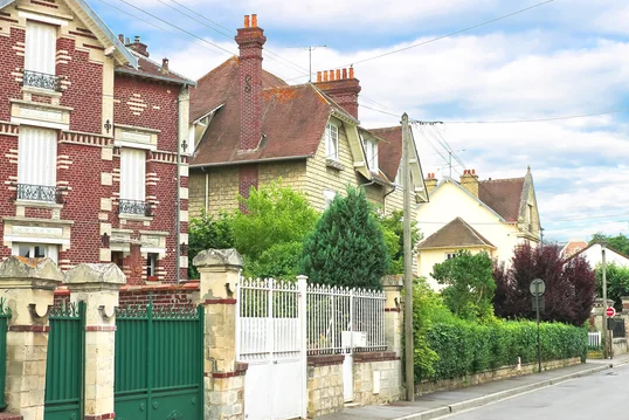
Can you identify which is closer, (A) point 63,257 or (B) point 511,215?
(A) point 63,257

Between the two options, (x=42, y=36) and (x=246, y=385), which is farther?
(x=42, y=36)

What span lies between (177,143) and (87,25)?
5176 mm

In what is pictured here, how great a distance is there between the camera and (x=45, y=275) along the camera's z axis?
403 inches

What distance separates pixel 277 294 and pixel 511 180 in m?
51.4

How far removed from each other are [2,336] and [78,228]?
52.9ft

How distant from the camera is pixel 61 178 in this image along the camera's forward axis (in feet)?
83.3

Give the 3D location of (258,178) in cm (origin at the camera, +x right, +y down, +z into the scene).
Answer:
(-213, -121, 3410)

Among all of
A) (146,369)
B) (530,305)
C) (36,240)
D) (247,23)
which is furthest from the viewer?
(530,305)

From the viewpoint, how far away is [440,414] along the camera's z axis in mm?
18785

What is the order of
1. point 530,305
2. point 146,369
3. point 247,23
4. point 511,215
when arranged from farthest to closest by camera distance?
point 511,215
point 530,305
point 247,23
point 146,369

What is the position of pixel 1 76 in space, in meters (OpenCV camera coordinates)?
(-8.55, -3.64, 24.34)

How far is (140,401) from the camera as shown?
12288 mm

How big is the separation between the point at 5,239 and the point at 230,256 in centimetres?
1274

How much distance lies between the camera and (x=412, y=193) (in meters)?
42.9

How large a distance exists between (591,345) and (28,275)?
43.5 meters

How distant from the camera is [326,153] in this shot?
114ft

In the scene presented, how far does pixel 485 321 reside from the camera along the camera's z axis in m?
30.4

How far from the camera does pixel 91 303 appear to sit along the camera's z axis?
36.6 ft

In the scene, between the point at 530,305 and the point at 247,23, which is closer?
the point at 247,23

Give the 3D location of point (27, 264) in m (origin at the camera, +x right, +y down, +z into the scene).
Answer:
(-3.27, 0.63, 10.14)

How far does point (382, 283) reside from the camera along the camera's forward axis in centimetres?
2021

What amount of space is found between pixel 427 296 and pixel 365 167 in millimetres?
14766
